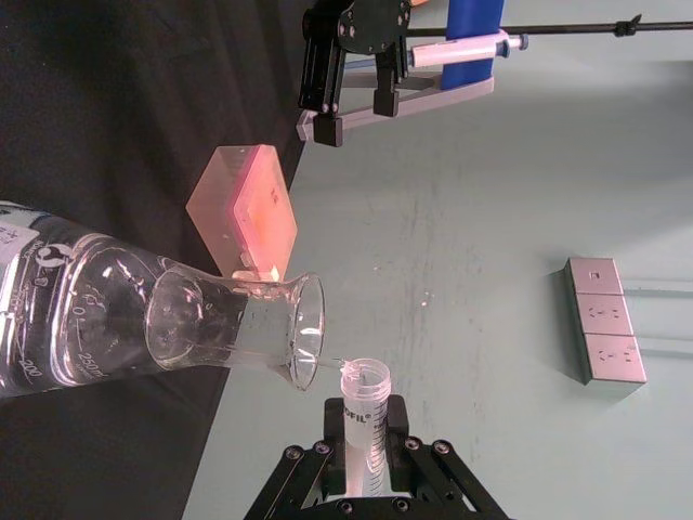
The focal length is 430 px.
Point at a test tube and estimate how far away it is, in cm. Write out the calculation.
Location: (366, 387)
Opposite edges: (344, 427), (384, 427)
Size in the image = 384 - 344 = 40 px
Physical size ~ 1.4 cm
Depth = focal length * physical size / size in the image = 430 * 1.4 / 40 = 15.1 cm
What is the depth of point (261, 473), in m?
0.71
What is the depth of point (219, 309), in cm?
15.6
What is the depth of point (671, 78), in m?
1.20
